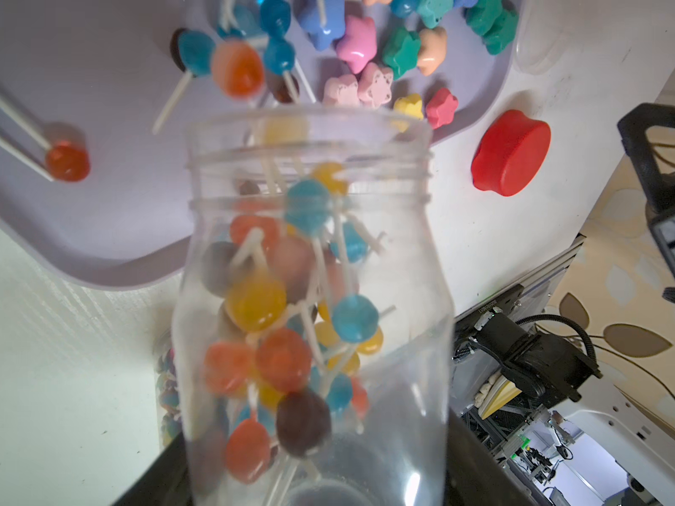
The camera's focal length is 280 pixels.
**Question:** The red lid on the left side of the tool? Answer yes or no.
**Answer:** No.

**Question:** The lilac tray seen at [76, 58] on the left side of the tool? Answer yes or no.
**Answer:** Yes.

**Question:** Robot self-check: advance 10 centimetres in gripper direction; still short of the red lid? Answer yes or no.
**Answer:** Yes.

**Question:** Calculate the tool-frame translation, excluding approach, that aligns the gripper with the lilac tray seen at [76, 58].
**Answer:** Left: 9.6 centimetres and up: 10.1 centimetres.

